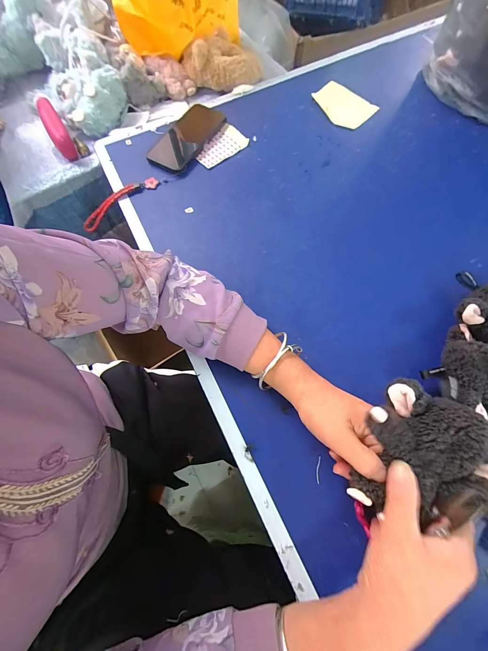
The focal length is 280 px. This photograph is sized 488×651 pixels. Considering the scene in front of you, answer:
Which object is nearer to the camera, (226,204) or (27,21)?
(226,204)

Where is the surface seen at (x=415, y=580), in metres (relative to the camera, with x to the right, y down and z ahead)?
(0.130, 0.193, 0.212)

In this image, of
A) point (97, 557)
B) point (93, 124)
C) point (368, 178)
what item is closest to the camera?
point (97, 557)

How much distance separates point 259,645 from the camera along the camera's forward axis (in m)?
0.24

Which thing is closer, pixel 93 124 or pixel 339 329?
pixel 339 329

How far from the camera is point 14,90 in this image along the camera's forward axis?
0.60m

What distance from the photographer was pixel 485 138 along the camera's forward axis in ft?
1.68

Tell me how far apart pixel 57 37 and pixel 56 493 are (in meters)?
0.79

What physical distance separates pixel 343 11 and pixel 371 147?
1.04 m

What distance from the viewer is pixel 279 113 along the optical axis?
1.810 ft

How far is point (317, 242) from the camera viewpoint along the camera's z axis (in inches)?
17.31

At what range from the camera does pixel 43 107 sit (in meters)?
0.53

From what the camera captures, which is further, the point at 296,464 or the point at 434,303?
the point at 434,303

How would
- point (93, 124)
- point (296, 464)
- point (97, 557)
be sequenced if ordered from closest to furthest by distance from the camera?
point (296, 464) → point (97, 557) → point (93, 124)

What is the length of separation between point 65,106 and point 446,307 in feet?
2.51

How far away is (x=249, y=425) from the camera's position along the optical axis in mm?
343

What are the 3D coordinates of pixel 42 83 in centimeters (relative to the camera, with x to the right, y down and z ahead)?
(-42.9, -51.5, 59.6)

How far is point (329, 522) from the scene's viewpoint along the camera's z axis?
306 mm

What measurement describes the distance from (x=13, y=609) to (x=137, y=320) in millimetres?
250

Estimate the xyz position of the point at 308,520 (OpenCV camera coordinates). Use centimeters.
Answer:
(7.1, 21.4, 30.7)

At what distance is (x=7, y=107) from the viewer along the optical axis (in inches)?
22.94

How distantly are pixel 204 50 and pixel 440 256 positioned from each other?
0.57m

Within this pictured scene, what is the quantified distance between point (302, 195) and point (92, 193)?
1.385 feet
